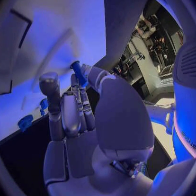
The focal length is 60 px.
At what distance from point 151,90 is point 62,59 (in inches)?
135.82

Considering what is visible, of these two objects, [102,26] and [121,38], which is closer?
[102,26]

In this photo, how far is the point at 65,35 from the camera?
5.8 centimetres

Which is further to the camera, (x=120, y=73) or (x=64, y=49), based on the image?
(x=120, y=73)

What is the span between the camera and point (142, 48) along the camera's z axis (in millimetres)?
1941

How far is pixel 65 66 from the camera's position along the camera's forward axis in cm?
10.7

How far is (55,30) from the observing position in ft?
0.144

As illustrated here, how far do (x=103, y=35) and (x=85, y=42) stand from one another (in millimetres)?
44

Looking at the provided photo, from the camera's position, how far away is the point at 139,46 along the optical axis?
6.508ft

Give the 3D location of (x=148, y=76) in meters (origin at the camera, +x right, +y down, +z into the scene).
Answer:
(2.237, -0.721, 2.266)

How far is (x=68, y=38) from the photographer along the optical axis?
0.212ft

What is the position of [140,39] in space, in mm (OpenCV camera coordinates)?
(1732, -1896, 1830)

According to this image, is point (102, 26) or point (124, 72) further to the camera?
point (124, 72)

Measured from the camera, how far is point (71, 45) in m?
0.078

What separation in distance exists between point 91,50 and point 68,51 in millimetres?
61

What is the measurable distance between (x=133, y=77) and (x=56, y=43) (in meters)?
1.503

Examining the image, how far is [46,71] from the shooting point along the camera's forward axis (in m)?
0.078
